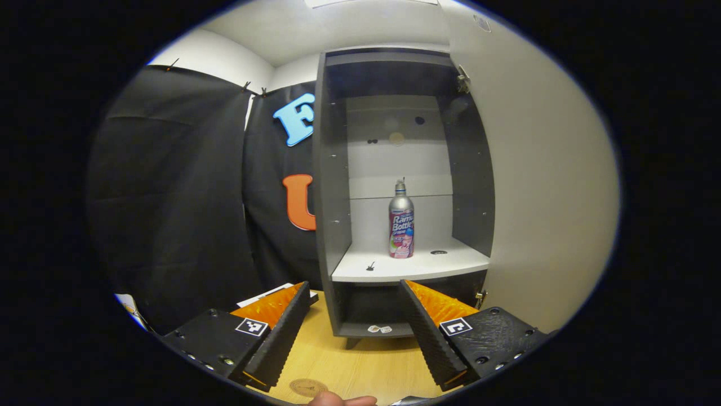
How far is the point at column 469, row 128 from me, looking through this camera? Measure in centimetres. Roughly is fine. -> Close to 37 centimetres.
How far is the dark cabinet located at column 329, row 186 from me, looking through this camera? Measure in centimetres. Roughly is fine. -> Close to 36 centimetres.
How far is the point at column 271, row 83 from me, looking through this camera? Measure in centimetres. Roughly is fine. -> Close to 101 centimetres.
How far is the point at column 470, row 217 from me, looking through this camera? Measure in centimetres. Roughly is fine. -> Close to 44 centimetres.
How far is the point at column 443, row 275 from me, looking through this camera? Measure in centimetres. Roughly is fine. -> Close to 31 centimetres.
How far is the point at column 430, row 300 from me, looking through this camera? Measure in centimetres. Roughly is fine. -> Close to 10 centimetres.
